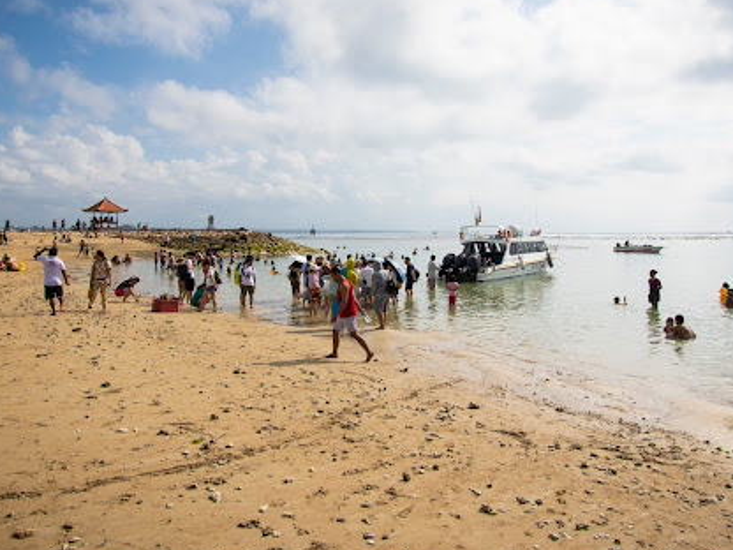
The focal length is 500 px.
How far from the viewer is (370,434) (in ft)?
22.8

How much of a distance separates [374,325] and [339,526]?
13025 mm

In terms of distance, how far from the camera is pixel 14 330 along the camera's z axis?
12.8 metres

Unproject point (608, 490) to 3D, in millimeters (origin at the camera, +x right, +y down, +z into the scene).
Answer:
(2657, 2351, 5582)

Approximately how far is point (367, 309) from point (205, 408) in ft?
44.3

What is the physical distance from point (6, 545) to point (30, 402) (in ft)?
12.5

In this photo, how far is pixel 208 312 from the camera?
1939cm

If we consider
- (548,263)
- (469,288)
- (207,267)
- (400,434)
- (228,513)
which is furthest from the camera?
(548,263)

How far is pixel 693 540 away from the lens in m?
4.73

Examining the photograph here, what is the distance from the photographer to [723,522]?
16.6ft

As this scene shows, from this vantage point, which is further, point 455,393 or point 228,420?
point 455,393

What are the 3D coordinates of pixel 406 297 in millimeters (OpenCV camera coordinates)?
(2111, 1125, 26298)

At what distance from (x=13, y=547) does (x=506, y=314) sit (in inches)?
741

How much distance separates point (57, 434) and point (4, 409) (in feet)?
4.46

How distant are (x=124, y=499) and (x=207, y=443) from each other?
1.44m

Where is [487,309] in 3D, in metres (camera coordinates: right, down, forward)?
(5.47, 1.53, 22.63)

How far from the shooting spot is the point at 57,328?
13.3 metres

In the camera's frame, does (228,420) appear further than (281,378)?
No

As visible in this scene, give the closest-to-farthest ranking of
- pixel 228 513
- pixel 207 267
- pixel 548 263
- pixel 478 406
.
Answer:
1. pixel 228 513
2. pixel 478 406
3. pixel 207 267
4. pixel 548 263

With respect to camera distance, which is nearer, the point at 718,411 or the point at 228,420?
the point at 228,420

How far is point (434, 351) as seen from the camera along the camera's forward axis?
13386mm

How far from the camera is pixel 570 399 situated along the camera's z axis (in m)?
9.40

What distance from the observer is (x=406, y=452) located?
640 centimetres
